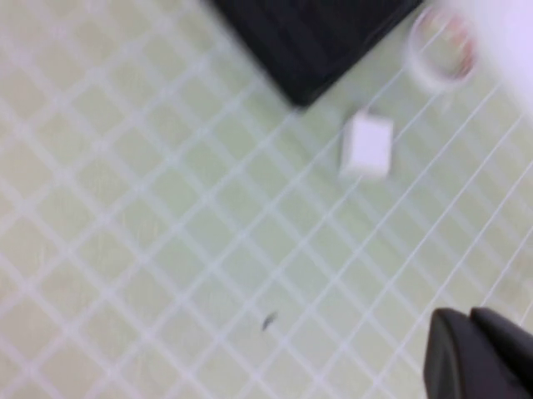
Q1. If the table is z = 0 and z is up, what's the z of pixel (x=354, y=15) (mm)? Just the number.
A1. 28

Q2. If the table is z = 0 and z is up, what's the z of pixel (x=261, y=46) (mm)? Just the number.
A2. 20

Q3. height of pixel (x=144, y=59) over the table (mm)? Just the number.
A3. 0

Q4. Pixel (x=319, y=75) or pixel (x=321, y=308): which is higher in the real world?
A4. pixel (x=319, y=75)

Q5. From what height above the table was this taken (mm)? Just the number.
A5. 452

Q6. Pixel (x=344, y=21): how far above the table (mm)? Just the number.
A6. 28

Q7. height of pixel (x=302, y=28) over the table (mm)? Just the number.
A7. 28

